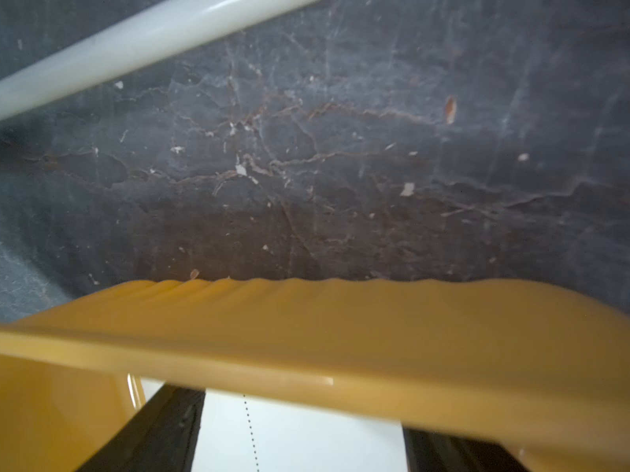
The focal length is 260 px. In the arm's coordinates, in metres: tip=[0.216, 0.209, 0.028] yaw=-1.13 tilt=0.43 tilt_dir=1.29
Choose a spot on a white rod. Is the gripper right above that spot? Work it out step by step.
White rod: pixel (175, 25)
Going straight down, the gripper lands at: (313, 346)
Error right in the image ≈ -0.040 m
Error up in the image ≈ 0.110 m
Image right, in the arm's axes = (cos(yaw), sin(yaw)) = (cos(-1.13), sin(-1.13)) = (0.427, -0.904)
Image up, in the arm's axes = (-sin(yaw), cos(yaw)) = (0.904, 0.427)
Move = error right · image right + error up · image up = -0.040 · (0.427, -0.904) + 0.110 · (0.904, 0.427) = (0.082, 0.083) m
New position = tip + move = (0.216, 0.209) + (0.082, 0.083) = (0.298, 0.292) m
Distance to move = √(0.082² + 0.083²) = 0.117 m
Lined up (within 0.02 m)? 0.117 ≥ 0.02, so no
